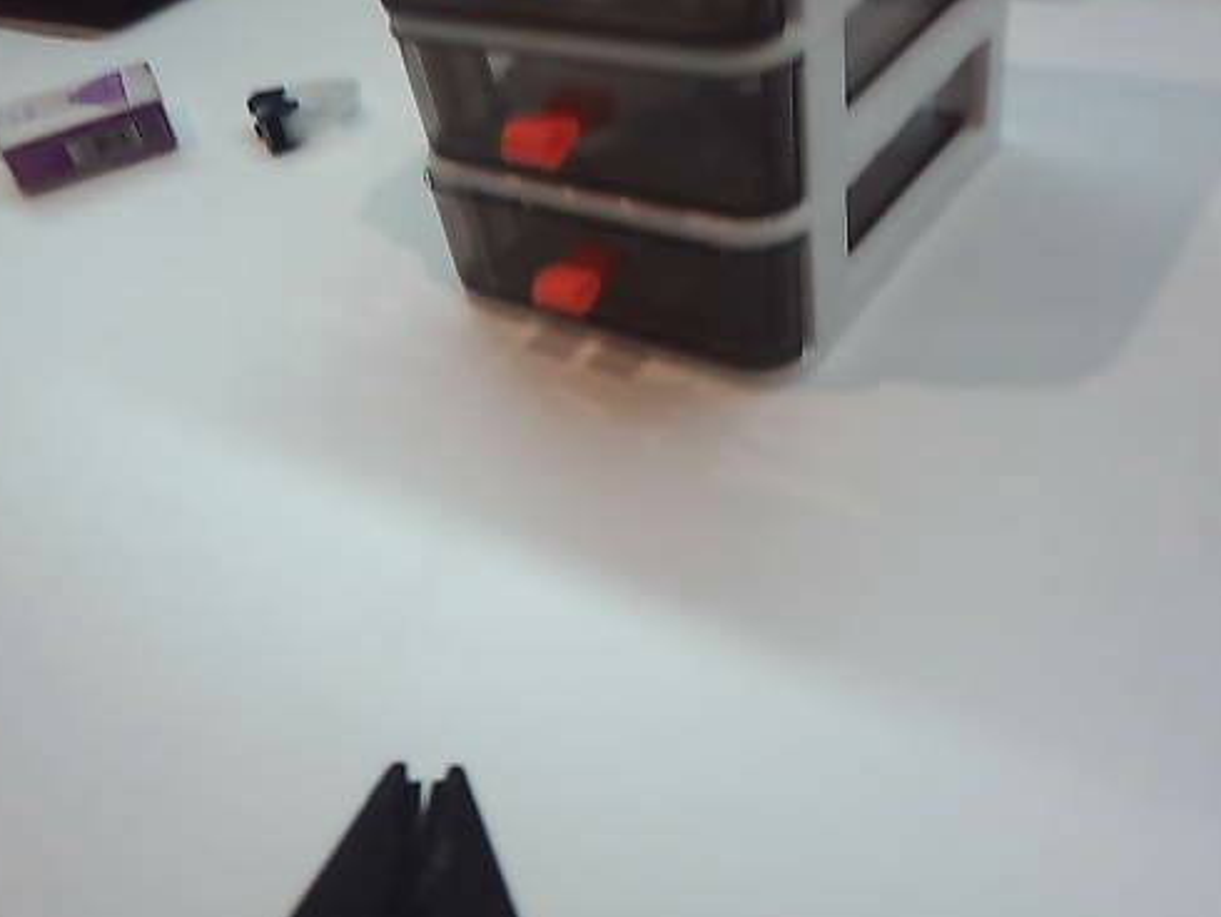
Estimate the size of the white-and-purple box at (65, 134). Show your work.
Physical span ~ 7.2 cm
Edge pixels: (1, 156), (160, 104)
Span in pixels = sqrt((160 - 1)**2 + (156 - 104)**2) = 167 px
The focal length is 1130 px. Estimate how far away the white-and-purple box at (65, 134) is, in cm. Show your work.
Depth = focal length * physical span / span in pixels = 1130 * 7.2 / 167 = 48.7 cm
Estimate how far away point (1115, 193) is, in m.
0.369
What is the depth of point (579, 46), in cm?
29.2
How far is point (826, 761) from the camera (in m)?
0.228
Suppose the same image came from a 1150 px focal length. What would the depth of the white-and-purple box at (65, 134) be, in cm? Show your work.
Depth = focal length * physical span / span in pixels = 1150 * 7.2 / 167 = 49.6 cm
